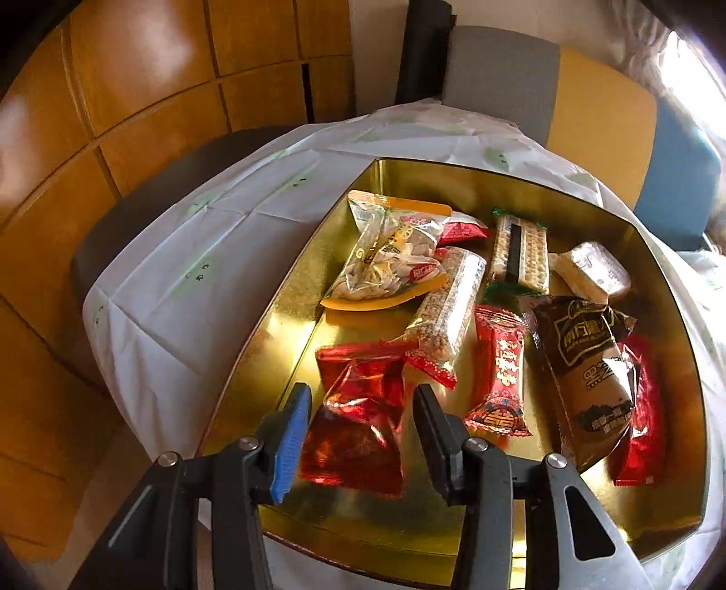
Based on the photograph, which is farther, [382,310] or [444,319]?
[382,310]

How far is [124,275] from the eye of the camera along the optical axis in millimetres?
231

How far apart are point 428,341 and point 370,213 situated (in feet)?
0.342

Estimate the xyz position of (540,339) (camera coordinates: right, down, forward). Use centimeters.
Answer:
(11.4, 1.4, 14.8)

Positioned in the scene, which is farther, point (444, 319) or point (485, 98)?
point (485, 98)

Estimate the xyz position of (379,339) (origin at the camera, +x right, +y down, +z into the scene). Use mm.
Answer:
(12, 13, 168)

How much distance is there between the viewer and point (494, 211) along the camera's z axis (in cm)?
22.5

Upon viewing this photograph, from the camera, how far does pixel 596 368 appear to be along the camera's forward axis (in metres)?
0.108

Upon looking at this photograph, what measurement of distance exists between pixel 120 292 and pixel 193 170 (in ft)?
1.041

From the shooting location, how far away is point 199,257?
0.234 m

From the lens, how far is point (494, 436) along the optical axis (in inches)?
4.75

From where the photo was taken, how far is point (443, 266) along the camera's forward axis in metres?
0.173

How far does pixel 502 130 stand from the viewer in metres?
0.479

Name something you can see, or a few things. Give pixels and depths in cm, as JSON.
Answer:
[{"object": "red packet", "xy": [359, 422], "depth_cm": 10.5}, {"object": "gold tray", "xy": [282, 345], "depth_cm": 14.0}]

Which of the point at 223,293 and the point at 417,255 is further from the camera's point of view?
the point at 223,293

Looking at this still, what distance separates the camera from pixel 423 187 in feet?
0.769

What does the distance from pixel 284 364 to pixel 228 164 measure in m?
0.419

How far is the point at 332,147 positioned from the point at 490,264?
308 millimetres
